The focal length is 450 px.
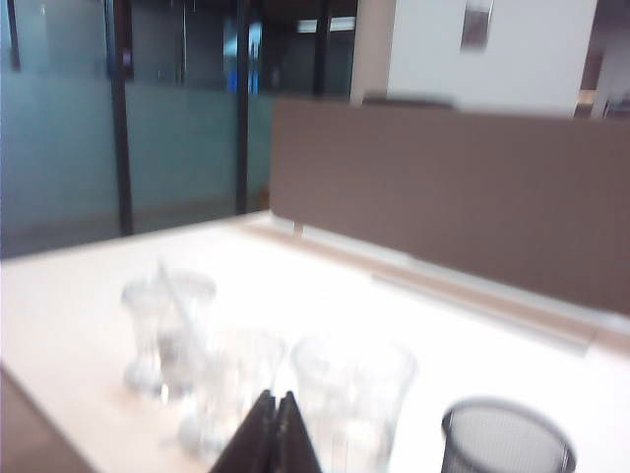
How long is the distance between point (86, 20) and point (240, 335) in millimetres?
2752

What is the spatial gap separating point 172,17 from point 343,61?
52.28 inches

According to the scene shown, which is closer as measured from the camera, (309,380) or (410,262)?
(309,380)

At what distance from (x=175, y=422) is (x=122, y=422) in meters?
0.052

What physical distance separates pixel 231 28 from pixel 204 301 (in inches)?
128.85

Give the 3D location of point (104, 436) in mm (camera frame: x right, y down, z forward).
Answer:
(-208, 194, 434)

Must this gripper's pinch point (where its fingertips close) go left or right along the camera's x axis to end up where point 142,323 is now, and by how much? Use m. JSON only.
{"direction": "left", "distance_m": 0.170}

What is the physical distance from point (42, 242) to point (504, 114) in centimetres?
262.1

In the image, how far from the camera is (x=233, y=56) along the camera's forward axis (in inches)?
131.67

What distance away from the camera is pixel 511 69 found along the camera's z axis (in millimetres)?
2322

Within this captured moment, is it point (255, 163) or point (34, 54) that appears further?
point (255, 163)

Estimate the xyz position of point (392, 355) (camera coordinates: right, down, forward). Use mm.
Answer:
(52, 87, 324)

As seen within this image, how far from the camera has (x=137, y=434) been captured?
0.440 m

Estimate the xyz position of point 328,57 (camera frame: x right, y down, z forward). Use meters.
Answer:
(0.062, -1.426, 3.611)

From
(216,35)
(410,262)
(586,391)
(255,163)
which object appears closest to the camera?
(586,391)

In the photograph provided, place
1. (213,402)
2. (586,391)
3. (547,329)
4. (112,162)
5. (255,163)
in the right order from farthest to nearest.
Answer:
(255,163), (112,162), (547,329), (586,391), (213,402)

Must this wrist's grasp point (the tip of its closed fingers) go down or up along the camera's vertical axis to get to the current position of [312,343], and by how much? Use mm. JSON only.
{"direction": "down", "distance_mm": 46}

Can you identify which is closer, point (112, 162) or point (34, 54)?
point (34, 54)

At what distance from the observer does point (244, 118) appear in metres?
3.472

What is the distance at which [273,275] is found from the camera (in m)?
0.870

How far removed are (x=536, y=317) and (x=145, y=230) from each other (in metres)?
2.781

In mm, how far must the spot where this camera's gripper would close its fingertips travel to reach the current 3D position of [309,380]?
216

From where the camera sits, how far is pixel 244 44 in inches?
130.95

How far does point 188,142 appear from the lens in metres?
3.189

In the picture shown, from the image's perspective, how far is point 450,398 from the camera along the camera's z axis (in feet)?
1.744

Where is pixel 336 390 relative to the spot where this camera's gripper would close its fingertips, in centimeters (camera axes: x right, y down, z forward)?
(1.9, 6.4, 19.5)

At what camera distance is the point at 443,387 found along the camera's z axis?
551 mm
